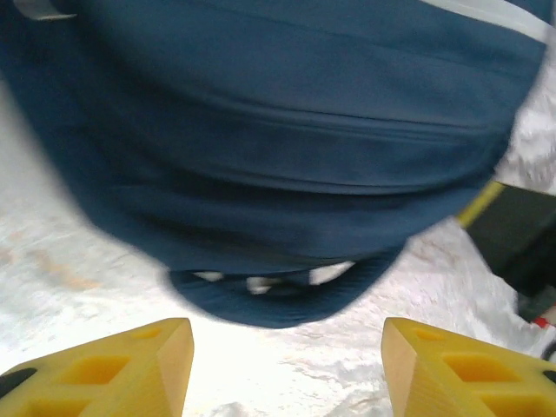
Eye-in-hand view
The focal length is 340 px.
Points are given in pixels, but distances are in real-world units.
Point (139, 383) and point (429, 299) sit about 33 cm from each other.
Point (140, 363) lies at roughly 7 cm from the camera.
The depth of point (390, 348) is 9 cm.
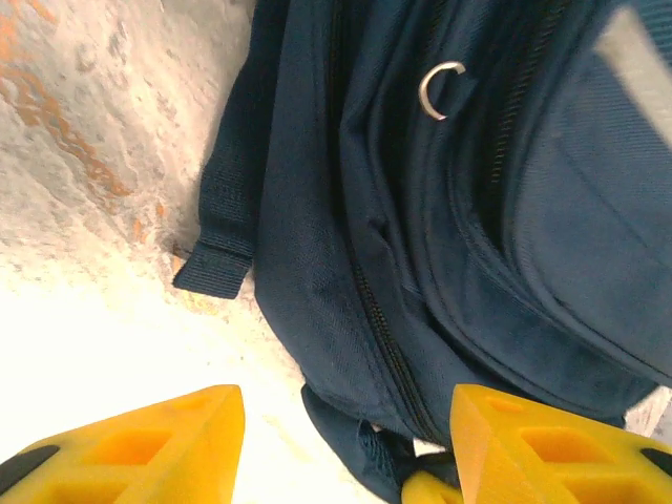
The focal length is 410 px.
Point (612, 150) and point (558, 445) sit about 7 cm from each other.
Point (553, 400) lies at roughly 16 cm from the camera.
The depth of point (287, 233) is 13 cm.
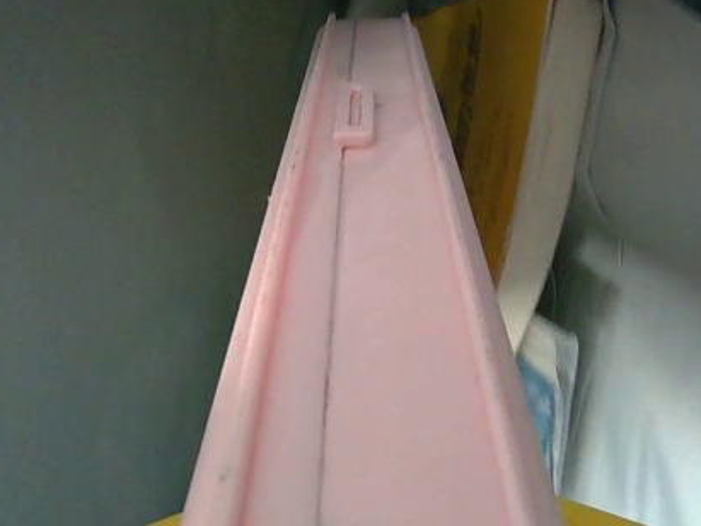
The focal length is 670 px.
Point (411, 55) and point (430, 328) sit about 10 cm from each other.
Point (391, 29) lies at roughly 17 cm from the camera.
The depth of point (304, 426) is 7 cm.
